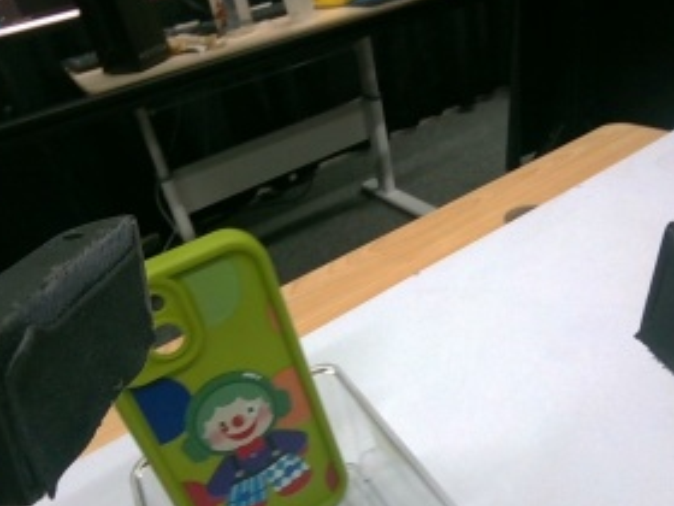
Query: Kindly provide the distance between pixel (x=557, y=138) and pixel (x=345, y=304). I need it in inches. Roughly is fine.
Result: Approx. 52 inches.
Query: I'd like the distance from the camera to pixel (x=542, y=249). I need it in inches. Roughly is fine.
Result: Approx. 17 inches.
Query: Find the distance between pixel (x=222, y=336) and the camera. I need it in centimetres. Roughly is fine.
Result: Approx. 21 centimetres.
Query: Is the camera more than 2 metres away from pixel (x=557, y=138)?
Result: No.
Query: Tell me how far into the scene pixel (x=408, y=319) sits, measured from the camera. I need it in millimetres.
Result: Approx. 381 millimetres.
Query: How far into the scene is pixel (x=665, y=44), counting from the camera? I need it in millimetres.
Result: Approx. 1068 millimetres.
